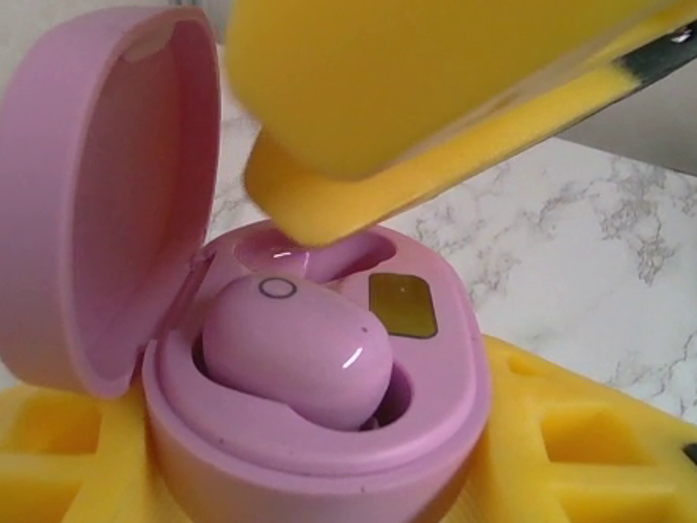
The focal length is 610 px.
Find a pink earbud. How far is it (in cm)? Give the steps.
Position in the image: (286, 341)
Edge pixels: (211, 309), (387, 383)
Size in the image = √((387 − 211)² + (383 − 309)²) = 191 px
Real size ≈ 2.0 cm
Depth = focal length × real size ÷ size in the image = 610 × 2.0 ÷ 191 = 6.4 cm
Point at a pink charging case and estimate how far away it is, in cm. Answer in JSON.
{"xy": [101, 278], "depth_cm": 7.5}
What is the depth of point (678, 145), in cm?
67.6
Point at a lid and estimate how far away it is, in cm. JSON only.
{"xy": [101, 157], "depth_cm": 7.3}
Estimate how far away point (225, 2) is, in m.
0.85
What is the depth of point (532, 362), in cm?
7.6
